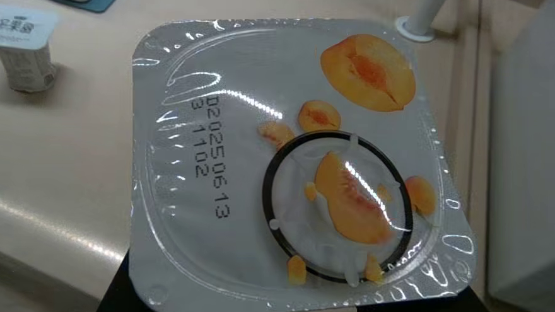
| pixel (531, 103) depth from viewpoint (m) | 0.405 |
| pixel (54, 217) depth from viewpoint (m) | 0.321 |
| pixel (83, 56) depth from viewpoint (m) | 0.443 |
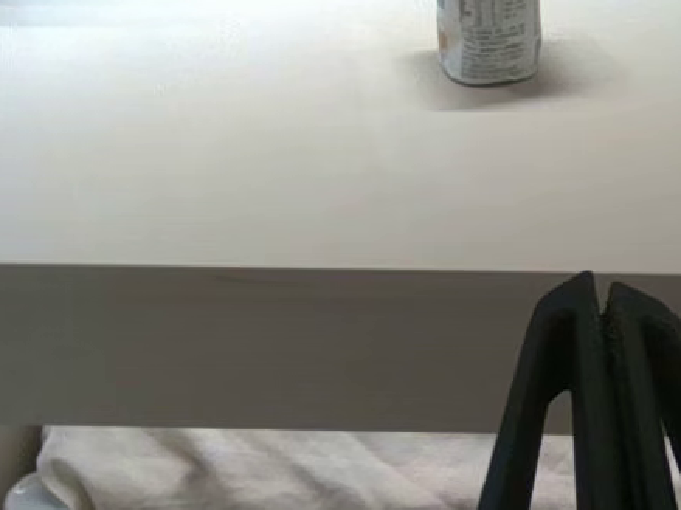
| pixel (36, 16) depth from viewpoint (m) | 0.623 |
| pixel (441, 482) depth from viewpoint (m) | 0.712 |
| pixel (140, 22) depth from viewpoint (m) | 0.605 |
